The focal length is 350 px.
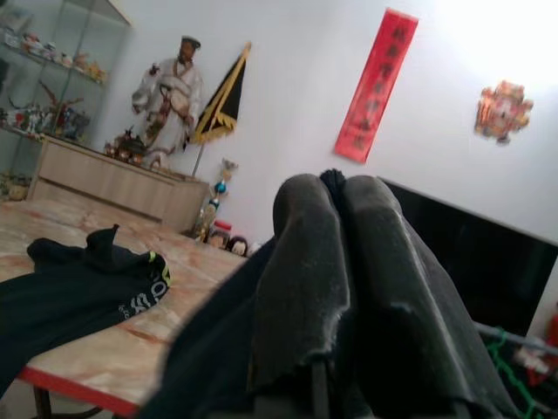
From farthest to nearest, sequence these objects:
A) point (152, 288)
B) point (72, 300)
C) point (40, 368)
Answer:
point (152, 288) → point (72, 300) → point (40, 368)

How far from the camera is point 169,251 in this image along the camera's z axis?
1190 mm

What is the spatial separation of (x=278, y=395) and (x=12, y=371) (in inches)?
18.38

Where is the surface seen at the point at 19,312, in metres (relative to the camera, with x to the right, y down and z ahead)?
(-0.326, 0.133, 0.440)

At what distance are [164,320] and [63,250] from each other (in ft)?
0.742

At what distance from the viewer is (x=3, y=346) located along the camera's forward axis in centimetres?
39.4

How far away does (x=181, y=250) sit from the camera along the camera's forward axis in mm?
1290

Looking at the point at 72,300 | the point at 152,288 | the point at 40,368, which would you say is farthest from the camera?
the point at 152,288

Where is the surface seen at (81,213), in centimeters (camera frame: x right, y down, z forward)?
(-72.8, 2.8, 128.8)

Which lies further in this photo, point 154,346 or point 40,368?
point 154,346

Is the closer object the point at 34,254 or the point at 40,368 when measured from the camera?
the point at 40,368

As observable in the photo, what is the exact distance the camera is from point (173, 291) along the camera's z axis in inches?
30.97

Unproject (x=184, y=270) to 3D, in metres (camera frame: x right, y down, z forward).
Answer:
(-0.277, 0.186, 1.019)

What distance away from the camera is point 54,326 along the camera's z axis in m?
0.454

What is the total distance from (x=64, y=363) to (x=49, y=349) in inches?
1.32

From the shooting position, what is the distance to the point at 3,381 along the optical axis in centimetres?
38.4

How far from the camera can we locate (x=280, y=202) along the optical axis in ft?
0.298

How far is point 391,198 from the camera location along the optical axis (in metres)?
0.083

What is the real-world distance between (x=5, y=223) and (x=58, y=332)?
1.817 feet

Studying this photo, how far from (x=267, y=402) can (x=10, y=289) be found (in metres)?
0.564

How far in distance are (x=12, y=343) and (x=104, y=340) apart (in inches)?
4.50

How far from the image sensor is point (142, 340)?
0.535 meters
